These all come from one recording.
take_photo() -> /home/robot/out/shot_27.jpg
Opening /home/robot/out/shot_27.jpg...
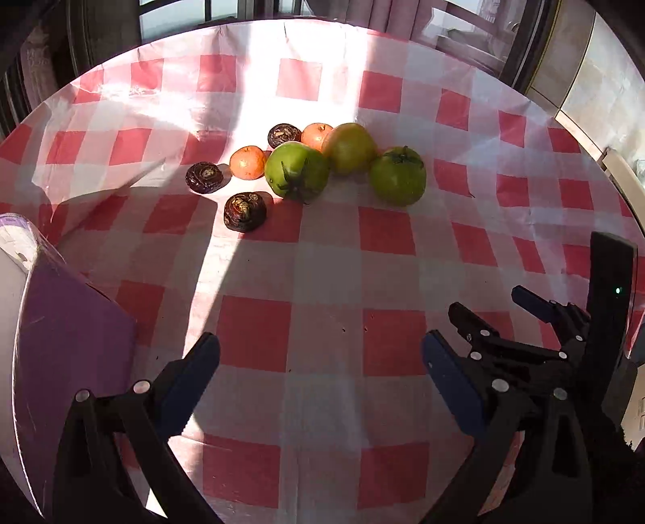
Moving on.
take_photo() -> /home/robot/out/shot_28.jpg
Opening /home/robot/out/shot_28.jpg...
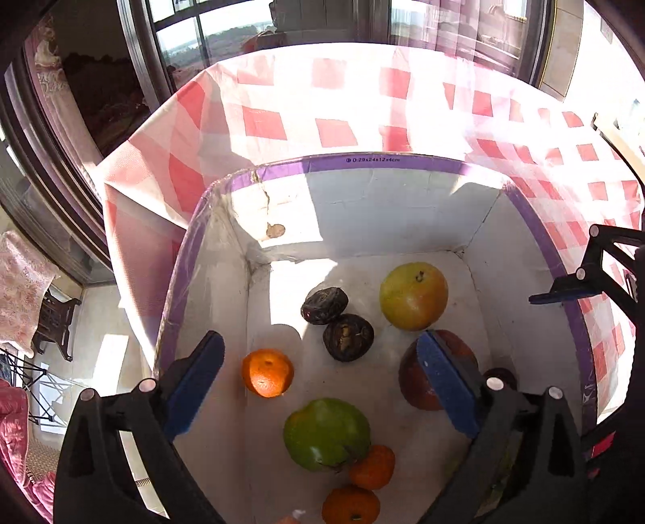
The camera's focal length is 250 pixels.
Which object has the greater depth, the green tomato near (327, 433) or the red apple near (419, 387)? red apple
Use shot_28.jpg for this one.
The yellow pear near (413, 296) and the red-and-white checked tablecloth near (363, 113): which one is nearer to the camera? yellow pear
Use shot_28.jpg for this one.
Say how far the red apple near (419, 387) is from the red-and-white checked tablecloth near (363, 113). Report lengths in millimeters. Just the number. 390
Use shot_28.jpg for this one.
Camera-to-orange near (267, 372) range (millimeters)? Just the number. 173
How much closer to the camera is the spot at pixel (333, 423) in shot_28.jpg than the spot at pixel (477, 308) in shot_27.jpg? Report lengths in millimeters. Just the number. 73
